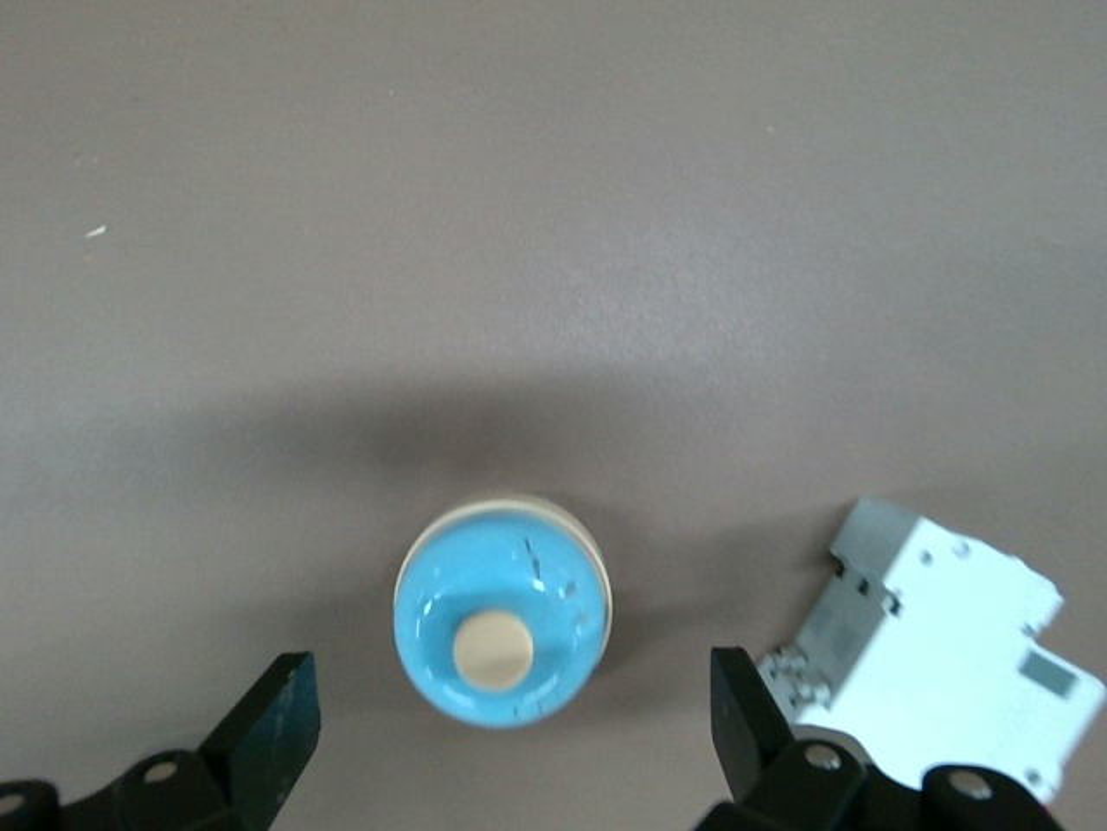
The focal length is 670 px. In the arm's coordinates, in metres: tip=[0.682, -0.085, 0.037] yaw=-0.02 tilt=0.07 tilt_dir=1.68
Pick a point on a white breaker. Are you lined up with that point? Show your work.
White breaker: at (917, 658)
Going straight down, the gripper lands at: (513, 657)
Gap right in the image ~ 0.104 m
Gap up in the image ~ -0.005 m
Image right, in the arm's axes = (cos(yaw), sin(yaw)) = (cos(-0.02), sin(-0.02)) = (1.000, -0.020)
Image up, in the arm's axes = (-sin(yaw), cos(yaw)) = (0.020, 1.000)
Move = gap right * image right + gap up * image up = 0.104 * (1.000, -0.020) + (-0.005) * (0.020, 1.000) = (0.104, -0.007) m
New position = tip + move = (0.682, -0.085) + (0.104, -0.007) = (0.786, -0.092) m
Distance to move = sqrt(0.104**2 + (-0.007)**2) = 0.104 m
Lined up (within 0.02 m)? 0.104 >= 0.02, so no
